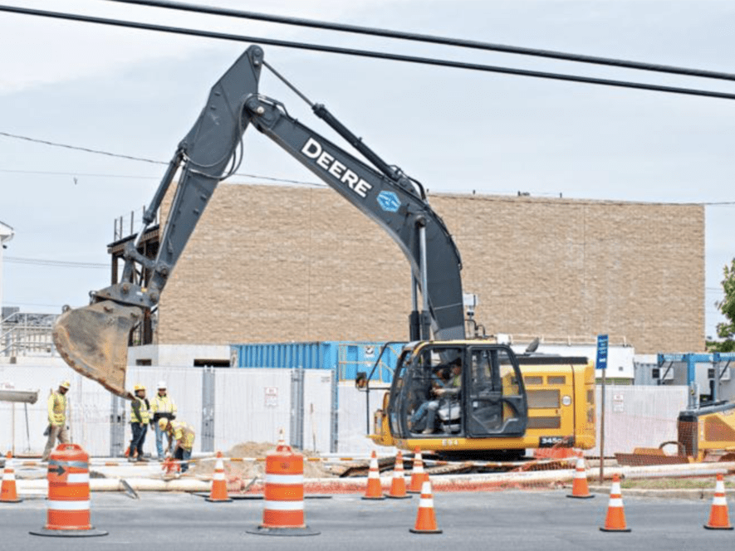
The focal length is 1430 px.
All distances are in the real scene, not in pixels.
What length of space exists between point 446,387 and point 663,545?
935cm

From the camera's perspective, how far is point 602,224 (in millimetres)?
62208

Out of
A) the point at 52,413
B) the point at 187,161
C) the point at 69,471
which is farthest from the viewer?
the point at 52,413

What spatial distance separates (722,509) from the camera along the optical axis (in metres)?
17.6

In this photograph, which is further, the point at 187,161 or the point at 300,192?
the point at 300,192

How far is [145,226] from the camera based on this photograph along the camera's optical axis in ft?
69.3

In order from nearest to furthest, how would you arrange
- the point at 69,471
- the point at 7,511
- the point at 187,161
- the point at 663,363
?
1. the point at 69,471
2. the point at 7,511
3. the point at 187,161
4. the point at 663,363

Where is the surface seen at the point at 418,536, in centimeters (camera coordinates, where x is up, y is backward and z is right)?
(-292, -1595, 58)

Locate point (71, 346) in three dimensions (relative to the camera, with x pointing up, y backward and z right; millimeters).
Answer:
(-949, -18995, -3951)

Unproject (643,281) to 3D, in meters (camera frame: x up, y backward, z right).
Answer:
(-0.27, -62.67, 12.09)

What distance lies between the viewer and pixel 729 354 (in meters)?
51.8

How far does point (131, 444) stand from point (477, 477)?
9.70 m

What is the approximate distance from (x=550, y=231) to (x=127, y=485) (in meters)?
42.2

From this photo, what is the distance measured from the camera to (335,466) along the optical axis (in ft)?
89.8

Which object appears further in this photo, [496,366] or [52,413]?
[52,413]

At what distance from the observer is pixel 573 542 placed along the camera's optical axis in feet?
51.7

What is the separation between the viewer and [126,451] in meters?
32.2

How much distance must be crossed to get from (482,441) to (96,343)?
800 centimetres

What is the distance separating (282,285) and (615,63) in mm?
42385

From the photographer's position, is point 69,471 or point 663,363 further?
point 663,363

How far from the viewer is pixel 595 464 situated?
29.0 meters

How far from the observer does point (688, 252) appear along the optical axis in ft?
207

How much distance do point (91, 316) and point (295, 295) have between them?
3804cm
